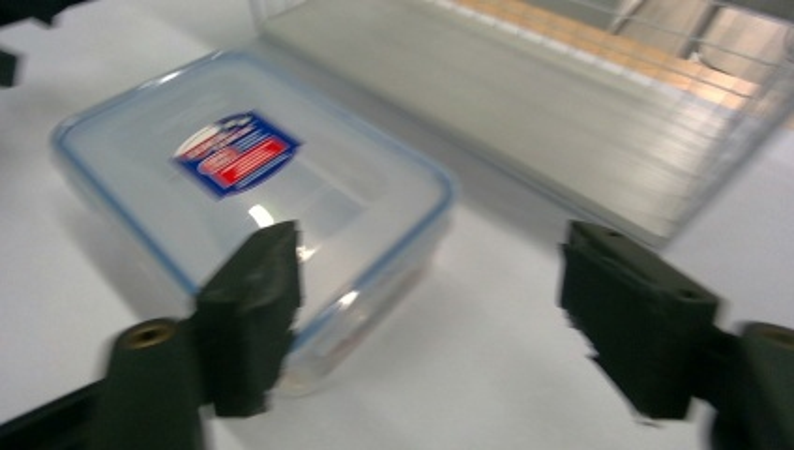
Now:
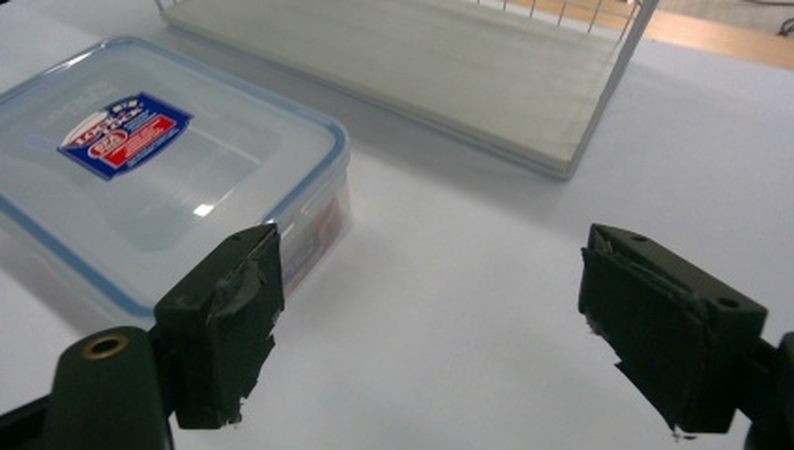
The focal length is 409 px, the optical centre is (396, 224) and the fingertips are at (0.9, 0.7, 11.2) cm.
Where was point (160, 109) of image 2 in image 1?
[271, 130]
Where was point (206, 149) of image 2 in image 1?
[313, 182]
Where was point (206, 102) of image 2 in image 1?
[316, 130]
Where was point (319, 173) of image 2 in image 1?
[426, 225]
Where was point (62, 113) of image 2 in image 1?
[175, 122]
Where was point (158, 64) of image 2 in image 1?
[267, 84]
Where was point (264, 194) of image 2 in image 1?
[370, 240]
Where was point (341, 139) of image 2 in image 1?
[448, 191]
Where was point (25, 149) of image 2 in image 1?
[138, 155]
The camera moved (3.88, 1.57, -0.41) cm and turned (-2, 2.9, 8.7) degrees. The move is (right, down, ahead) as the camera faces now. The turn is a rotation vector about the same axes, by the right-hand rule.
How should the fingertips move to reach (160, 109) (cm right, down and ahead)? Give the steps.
Match in image 1: (271, 130)
Lens distortion: small
Without the rotation = (271, 130) rotated by (2, -2.9, -8.7) degrees = (233, 135)
Shift in x = 233 - 160 = 73 px
Pixels from centre = 233 - 396 = -163 px
Depth = (focal length × move right - pixels from centre × move ahead) / shift = (409 × 3.88 - (-163) × (-0.41)) / 73 = (1586.92 - 66.83) / 73 = 1520.09 / 73 = 20.8 cm
Right of the camera = (x - centre x) × depth / focal length = (160 - 396) × 20.8 / 409 = -12.0 cm
Down from the camera = (y - centre y) × depth / focal length = (109 - 224) × 20.8 / 409 = -5.8 cm
Offset = (right, down, depth) - fingertips = (-12.0, -5.8, 20.8) - (0.9, 0.7, 11.2) = (-12.9, -6.5, 9.6) cm
If I closed now, would that point be between the fingertips? no
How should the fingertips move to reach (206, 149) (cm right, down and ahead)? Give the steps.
Match in image 1: (313, 182)
Lens distortion: small
Without the rotation = (313, 182) rotated by (2, -2.9, -8.7) degrees = (284, 182)
Shift in x = 284 - 206 = 78 px
Pixels from centre = 284 - 396 = -112 px
Depth = (focal length × move right - pixels from centre × move ahead) / shift = (409 × 3.88 - (-112) × (-0.41)) / 78 = (1586.92 - 45.92) / 78 = 1541 / 78 = 19.8 cm
Right of the camera = (x - centre x) × depth / focal length = (206 - 396) × 19.8 / 409 = -9.2 cm
Down from the camera = (y - centre y) × depth / focal length = (149 - 224) × 19.8 / 409 = -3.6 cm
Offset = (right, down, depth) - fingertips = (-9.2, -3.6, 19.8) - (0.9, 0.7, 11.2) = (-10.1, -4.3, 8.6) cm
If I closed now, would that point be between the fingertips? no
